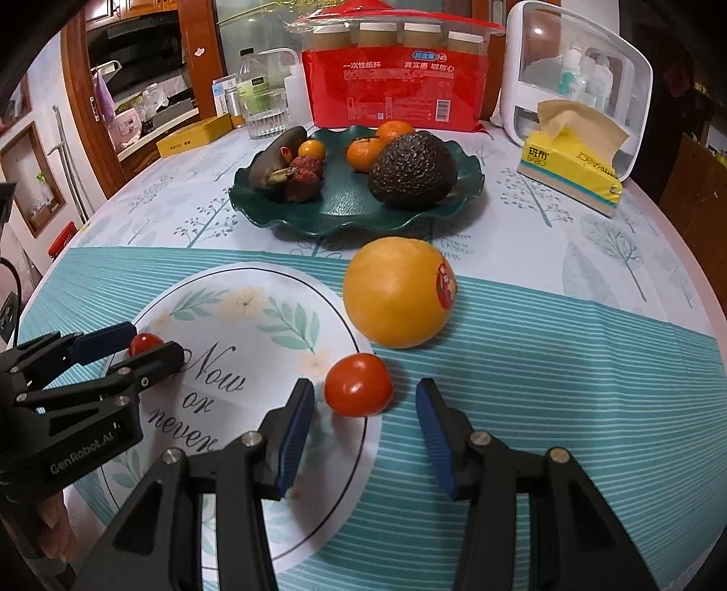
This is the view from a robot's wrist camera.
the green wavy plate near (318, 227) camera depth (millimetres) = 185
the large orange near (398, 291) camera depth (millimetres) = 111
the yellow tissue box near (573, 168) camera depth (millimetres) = 218
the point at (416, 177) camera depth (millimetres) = 177
